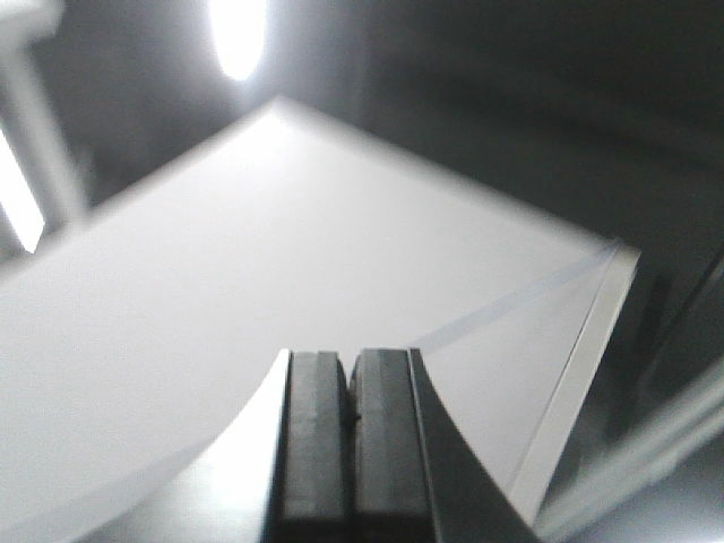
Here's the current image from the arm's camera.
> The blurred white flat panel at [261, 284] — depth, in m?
0.637 metres
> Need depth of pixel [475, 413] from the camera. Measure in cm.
52.4 centimetres
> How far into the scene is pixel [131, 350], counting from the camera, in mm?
551 millimetres
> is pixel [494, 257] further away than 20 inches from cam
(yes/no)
Yes
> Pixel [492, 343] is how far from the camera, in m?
0.593 metres
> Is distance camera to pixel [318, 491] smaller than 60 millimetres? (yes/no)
No
